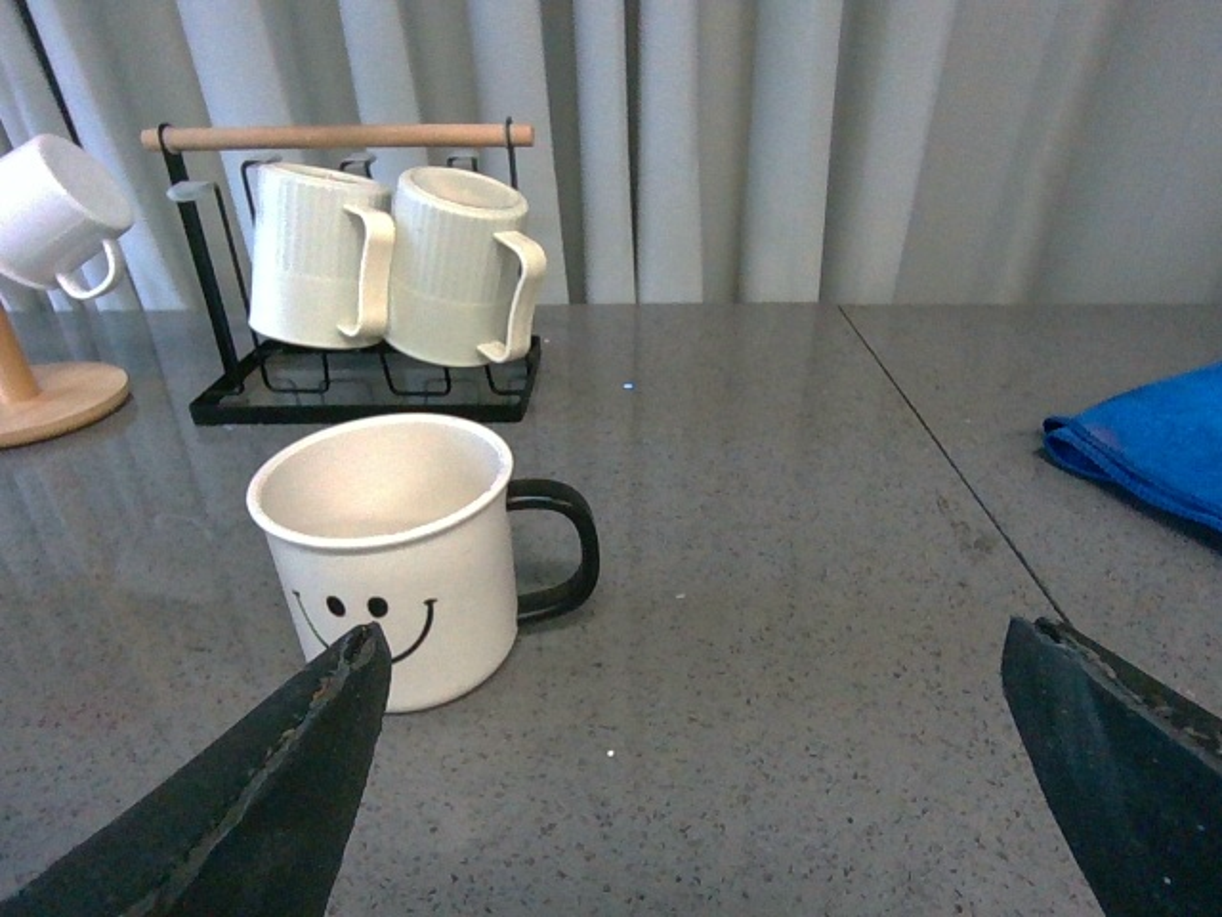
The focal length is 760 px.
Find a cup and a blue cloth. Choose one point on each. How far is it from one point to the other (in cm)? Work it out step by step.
Cup: at (392, 554), depth ≈ 24.9 cm
Blue cloth: at (1148, 442), depth ≈ 42.5 cm
Gap in the image plane ≈ 37.7 cm
Depth gap = 42.5 − 24.9 = 17.6 cm
Straight-line distance = √(gap in the image plane² + depth gap²) = √(37.7² + 17.6²) = 41.6 cm
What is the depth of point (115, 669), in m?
0.32
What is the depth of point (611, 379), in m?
0.58
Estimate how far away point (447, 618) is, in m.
0.27
